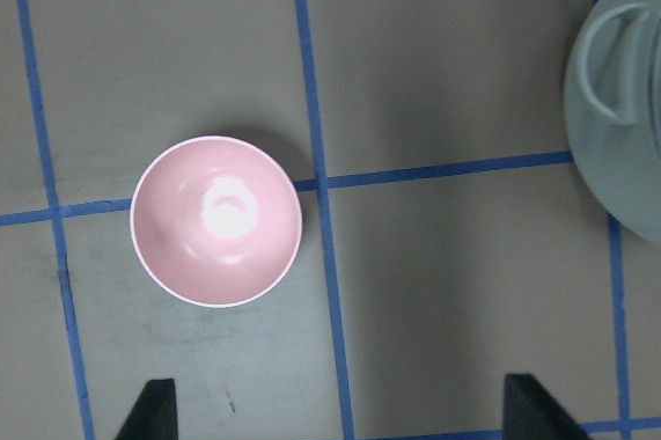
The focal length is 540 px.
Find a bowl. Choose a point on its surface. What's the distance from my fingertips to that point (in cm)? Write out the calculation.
Where the fingertips would meet: pixel (335, 388), depth ≈ 16.0 cm
Bowl: pixel (217, 226), depth ≈ 46.5 cm
Ahead = object depth - fingertip depth = 46.5 - 16.0 = 30.5 cm
Right of the fingertips ≈ -8.0 cm
Down from the fingertips ≈ -3.0 cm
Total distance = √(ahead² + right² + down²) = √(30.5² + (-8.0)² + (-3.0)²) = 31.7 cm
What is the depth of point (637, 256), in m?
0.449
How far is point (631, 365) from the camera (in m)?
0.458
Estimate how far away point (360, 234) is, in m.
0.463
